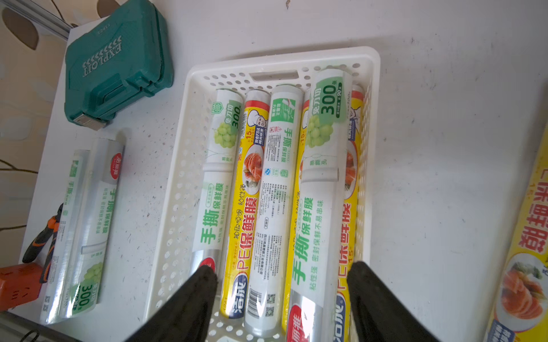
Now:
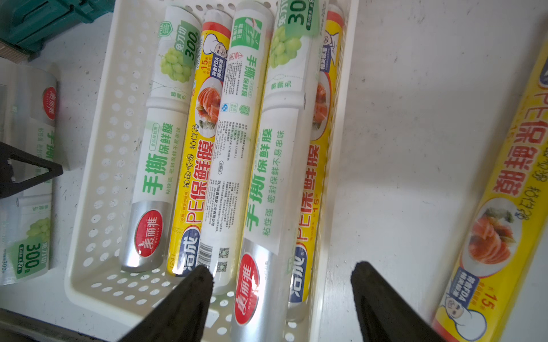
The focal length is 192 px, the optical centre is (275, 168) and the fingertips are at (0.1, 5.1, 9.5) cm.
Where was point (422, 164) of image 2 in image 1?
[447, 216]
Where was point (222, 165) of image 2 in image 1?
[267, 221]
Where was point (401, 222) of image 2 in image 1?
[432, 270]
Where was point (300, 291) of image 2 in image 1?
[341, 337]
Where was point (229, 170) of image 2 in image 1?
[273, 225]
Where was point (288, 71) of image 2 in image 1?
[324, 151]
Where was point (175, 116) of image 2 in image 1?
[224, 176]
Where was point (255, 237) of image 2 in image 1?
[302, 291]
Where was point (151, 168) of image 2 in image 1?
[207, 222]
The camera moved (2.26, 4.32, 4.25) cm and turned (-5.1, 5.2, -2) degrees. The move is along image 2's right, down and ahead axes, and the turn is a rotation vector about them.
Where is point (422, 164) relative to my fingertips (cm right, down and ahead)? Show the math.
Match in image 1: (447, 216)
Lens distortion: small, but non-square pixels can throw off triangulation
Estimated depth ≈ 21.1 cm
Right of the camera = (x - centre x) × depth / focal length = (422 - 275) × 21.1 / 192 = 16.2 cm
Down from the camera = (y - centre y) × depth / focal length = (164 - 168) × 21.1 / 192 = -0.4 cm
From the fingertips = (right, down, depth) - fingertips = (16.2, -0.4, 21.1) - (0.1, 5.1, 9.5) = (16.1, -5.5, 11.6) cm
Is that point where the fingertips would close? no
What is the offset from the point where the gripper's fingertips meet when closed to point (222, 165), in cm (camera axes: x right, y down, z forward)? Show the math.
Match in image 1: (267, 221)
Lens distortion: small, but non-square pixels can throw off triangulation
Estimated depth ≈ 20.8 cm
Right of the camera = (x - centre x) × depth / focal length = (222 - 275) × 20.8 / 192 = -5.7 cm
Down from the camera = (y - centre y) × depth / focal length = (165 - 168) × 20.8 / 192 = -0.3 cm
From the fingertips = (right, down, depth) - fingertips = (-5.7, -0.3, 20.8) - (0.1, 5.1, 9.5) = (-5.8, -5.4, 11.3) cm
Is that point where the fingertips would close? no
